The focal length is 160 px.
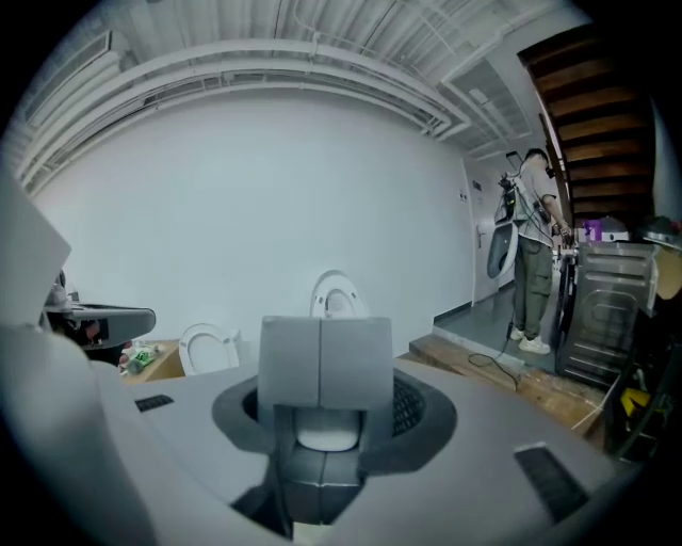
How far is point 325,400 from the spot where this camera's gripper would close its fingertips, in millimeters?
42

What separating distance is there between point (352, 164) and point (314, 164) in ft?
1.039

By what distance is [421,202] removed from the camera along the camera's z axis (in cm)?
145.3

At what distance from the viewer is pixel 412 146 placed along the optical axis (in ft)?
4.592

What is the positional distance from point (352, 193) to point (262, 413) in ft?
4.398

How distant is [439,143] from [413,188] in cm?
106.2

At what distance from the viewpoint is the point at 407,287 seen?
4.696ft

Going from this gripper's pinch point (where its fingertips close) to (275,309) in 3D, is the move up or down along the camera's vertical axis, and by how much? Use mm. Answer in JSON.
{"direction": "down", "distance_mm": 178}

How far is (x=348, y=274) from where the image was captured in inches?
44.85

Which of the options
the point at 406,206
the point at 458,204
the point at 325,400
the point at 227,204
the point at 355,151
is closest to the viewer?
the point at 325,400

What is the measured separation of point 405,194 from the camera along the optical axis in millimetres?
1374

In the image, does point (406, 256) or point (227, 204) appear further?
point (406, 256)

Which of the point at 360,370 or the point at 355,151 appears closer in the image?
the point at 360,370

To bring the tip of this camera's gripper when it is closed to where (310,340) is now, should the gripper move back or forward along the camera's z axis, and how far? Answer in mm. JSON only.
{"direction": "back", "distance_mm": 30}

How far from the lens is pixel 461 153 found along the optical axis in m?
1.771

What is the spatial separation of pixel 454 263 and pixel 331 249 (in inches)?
60.53

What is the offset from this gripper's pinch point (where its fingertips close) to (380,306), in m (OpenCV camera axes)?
(0.372, 0.211, 1.230)

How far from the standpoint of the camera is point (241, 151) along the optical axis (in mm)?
877

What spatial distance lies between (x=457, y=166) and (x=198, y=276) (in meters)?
3.127

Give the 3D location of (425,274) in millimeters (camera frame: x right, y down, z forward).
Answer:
(883, -10, 1511)

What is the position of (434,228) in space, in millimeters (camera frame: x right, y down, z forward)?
(1020, -497, 1532)

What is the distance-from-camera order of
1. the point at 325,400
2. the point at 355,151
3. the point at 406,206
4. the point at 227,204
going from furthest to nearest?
the point at 406,206 → the point at 355,151 → the point at 227,204 → the point at 325,400

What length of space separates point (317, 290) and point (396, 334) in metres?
0.914

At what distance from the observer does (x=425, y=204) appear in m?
1.475

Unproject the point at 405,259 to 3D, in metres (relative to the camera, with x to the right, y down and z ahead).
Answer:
(0.613, -0.145, 1.401)

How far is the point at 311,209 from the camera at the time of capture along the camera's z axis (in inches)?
42.79

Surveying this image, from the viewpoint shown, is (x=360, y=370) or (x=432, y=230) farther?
(x=432, y=230)
